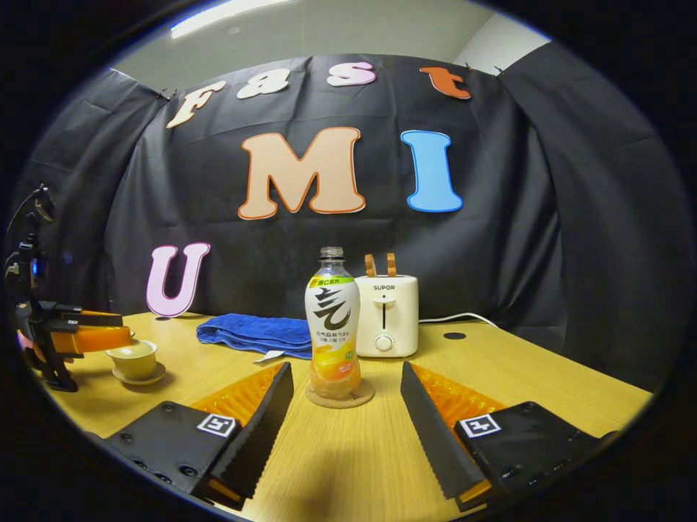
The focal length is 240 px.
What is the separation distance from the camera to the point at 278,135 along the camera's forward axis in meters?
0.608

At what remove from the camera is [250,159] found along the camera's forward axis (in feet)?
2.034

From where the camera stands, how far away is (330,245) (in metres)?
0.658

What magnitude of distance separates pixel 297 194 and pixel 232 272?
355 millimetres

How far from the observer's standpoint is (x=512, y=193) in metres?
0.579

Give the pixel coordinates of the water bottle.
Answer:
(332, 326)

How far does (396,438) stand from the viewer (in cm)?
16.8

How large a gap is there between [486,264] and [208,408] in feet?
2.323

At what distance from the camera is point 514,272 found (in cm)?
58.1

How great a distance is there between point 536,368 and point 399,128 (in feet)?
2.554

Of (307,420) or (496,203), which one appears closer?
(307,420)

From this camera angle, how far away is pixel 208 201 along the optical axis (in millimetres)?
678

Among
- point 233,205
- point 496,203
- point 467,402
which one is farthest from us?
point 233,205

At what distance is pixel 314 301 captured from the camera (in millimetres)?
236

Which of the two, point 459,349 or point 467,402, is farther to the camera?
point 459,349

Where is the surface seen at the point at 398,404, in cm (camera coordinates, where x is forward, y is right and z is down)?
(23.9, 6.2, 20.6)

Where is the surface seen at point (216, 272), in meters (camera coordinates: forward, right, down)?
(0.709, -0.452, 0.041)

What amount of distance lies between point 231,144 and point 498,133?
92.9 centimetres
